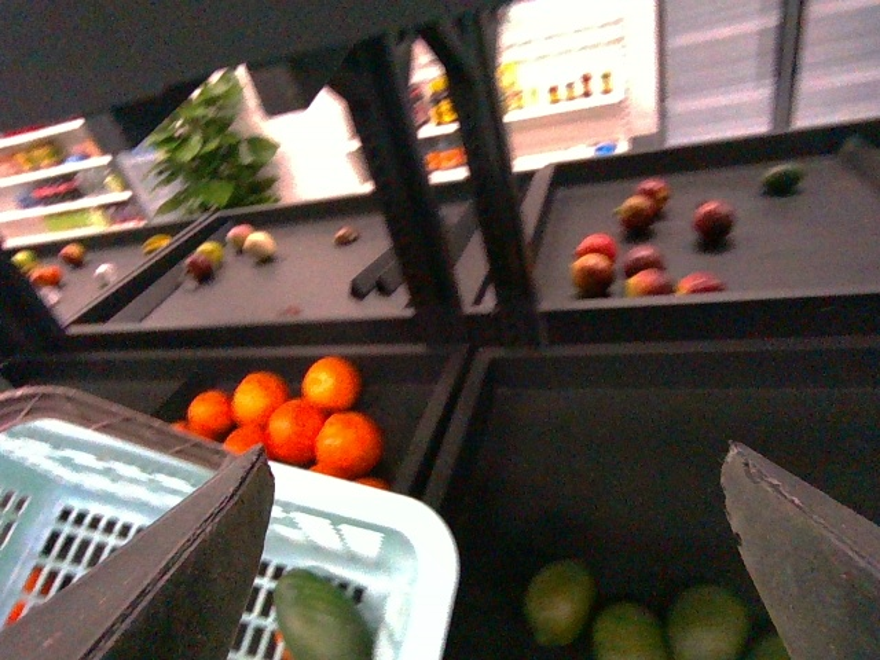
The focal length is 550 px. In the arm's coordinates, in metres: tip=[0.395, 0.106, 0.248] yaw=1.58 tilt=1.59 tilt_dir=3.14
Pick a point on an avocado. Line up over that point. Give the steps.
Avocado: pixel (318, 618)
Spot straight below the gripper: below the image
Gap right in the image ≈ -0.146 m
Gap up in the image ≈ 0.136 m
Image right, in the arm's axes = (cos(yaw), sin(yaw)) = (cos(1.58), sin(1.58)) = (-0.009, 1.000)
Image up, in the arm's axes = (-sin(yaw), cos(yaw)) = (-1.000, -0.009)
Move = gap right · image right + gap up · image up = -0.146 · (-0.009, 1.000) + 0.136 · (-1.000, -0.009) = (-0.135, -0.147) m
Goal = tip + move = (0.395, 0.106) + (-0.135, -0.147) = (0.260, -0.041) m
Length of the move = √((-0.135)² + (-0.147)²) = 0.200 m
Already lined up (within 0.02 m)? 0.200 ≥ 0.02, so no
